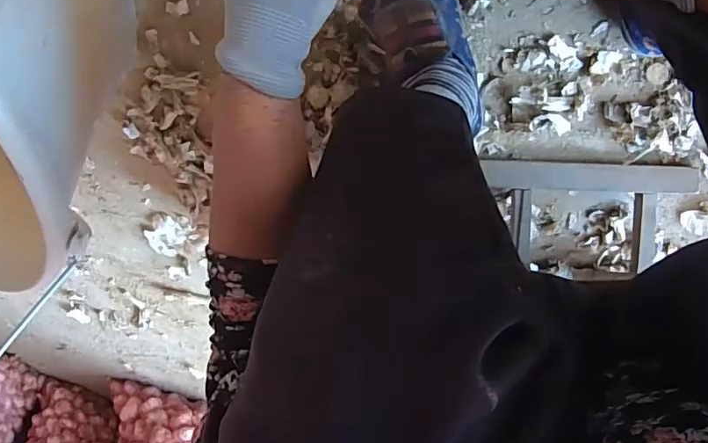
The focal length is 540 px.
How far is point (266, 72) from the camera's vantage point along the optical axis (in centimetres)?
26.7

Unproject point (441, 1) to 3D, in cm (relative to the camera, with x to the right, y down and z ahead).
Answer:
(7.0, -17.7, 40.8)

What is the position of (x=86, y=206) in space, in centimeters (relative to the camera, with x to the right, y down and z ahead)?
(-41.8, -1.5, 77.4)

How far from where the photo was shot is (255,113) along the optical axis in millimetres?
279

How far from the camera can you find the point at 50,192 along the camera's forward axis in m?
0.349

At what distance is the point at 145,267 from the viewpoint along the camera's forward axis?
863mm

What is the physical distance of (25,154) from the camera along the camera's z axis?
1.021 ft

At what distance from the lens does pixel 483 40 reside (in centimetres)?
48.0

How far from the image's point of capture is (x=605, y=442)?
0.216m

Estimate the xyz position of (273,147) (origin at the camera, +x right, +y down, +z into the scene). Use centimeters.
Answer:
(-4.4, -4.0, 29.2)

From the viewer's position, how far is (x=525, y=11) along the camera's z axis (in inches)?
17.70

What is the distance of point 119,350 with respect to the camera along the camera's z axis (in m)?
1.169
